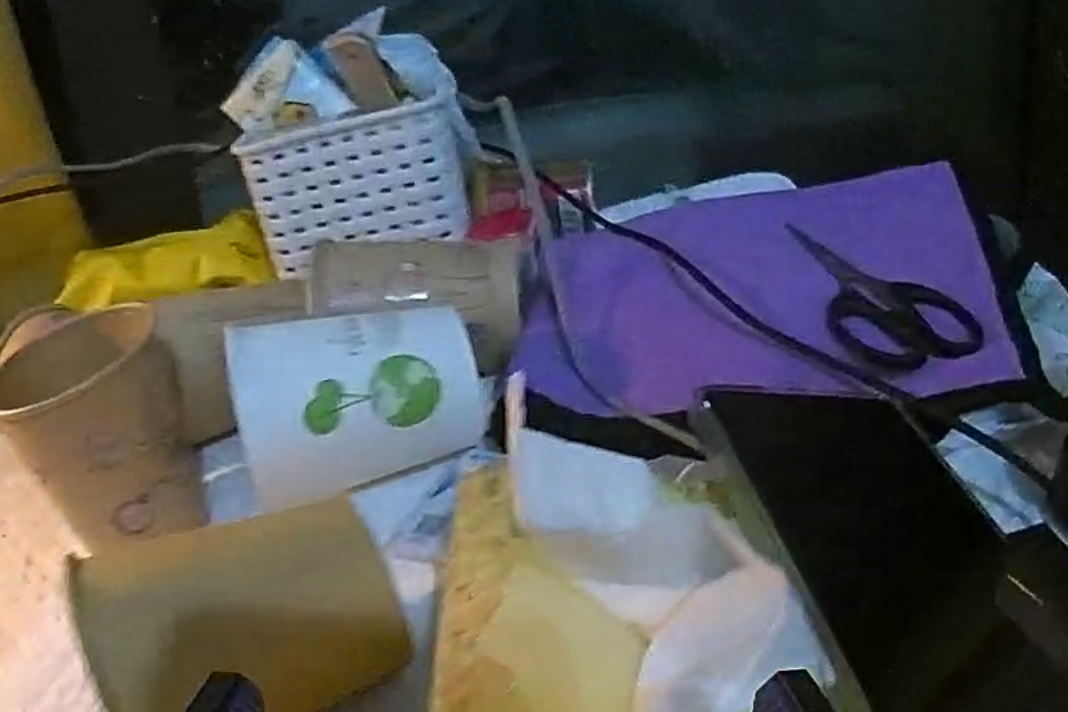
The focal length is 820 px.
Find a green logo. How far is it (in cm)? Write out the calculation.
Position in the image: (403, 392)
Endpoints: (304, 424), (439, 379)
Span in the image = sqrt((439 - 304)**2 + (424 - 379)**2) = 142 px
True span ~ 4.8 cm
Distance from the camera = focal length * true span / span in the image = 820 * 4.8 / 142 = 27.7 cm
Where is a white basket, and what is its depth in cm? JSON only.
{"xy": [367, 176], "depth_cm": 35.1}
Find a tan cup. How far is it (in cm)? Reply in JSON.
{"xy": [86, 399], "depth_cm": 23.7}
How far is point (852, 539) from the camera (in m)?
0.189
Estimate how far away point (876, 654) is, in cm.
15.8
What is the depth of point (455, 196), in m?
0.365
